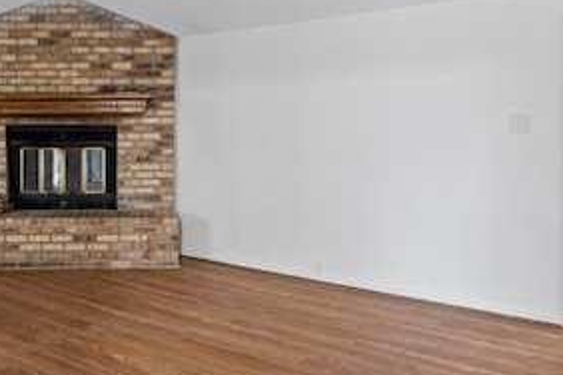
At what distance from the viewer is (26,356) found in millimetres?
3256

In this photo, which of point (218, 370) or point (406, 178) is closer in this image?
point (218, 370)

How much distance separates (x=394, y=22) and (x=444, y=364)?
2.63 metres

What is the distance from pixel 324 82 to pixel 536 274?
2.12 meters

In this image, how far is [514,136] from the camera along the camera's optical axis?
460 centimetres

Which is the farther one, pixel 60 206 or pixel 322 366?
pixel 60 206

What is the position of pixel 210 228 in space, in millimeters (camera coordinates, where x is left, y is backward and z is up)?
(738, -6004, -403)

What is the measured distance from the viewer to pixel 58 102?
5400 mm

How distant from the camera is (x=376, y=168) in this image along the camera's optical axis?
5138 millimetres

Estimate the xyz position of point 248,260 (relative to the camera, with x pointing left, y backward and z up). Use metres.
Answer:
(0.35, -5.80, -0.68)

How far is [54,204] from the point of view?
577 centimetres

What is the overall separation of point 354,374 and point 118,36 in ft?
13.0

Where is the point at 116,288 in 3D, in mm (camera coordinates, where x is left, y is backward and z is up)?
(1367, -4803, -831)

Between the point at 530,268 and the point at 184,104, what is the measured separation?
331 centimetres

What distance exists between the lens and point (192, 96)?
599 centimetres

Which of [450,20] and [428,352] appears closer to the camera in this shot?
[428,352]

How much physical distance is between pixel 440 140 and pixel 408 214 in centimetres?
63

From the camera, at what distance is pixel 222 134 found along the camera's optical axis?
19.2ft

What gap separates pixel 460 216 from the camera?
4833 millimetres

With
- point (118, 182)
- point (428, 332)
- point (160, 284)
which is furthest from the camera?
point (118, 182)

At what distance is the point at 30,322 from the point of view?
3.83 metres

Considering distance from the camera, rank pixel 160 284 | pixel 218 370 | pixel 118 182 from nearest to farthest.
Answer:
1. pixel 218 370
2. pixel 160 284
3. pixel 118 182

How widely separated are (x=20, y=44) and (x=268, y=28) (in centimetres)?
247
